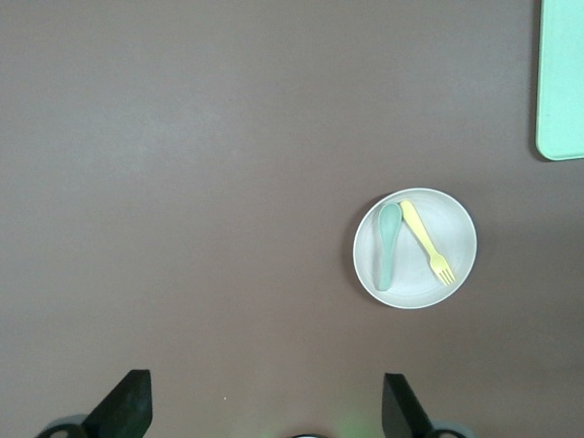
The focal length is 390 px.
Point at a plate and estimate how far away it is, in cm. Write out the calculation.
Location: (416, 288)
Opposite edges: (358, 276), (470, 220)
Size in the image = √((470 − 358)² + (276 − 220)²) = 125 px
Actual size ≈ 20.1 cm
Depth = focal length × actual size ÷ size in the image = 390 × 20.1 ÷ 125 = 62.7 cm
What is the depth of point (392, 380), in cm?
14.2
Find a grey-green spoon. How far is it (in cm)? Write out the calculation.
Location: (391, 212)
Opposite edges: (389, 288), (390, 203)
Size in the image = √((390 − 389)² + (288 − 203)²) = 85 px
Actual size ≈ 14.2 cm
Depth = focal length × actual size ÷ size in the image = 390 × 14.2 ÷ 85 = 65.2 cm
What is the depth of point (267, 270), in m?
0.655
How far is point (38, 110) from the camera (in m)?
0.596
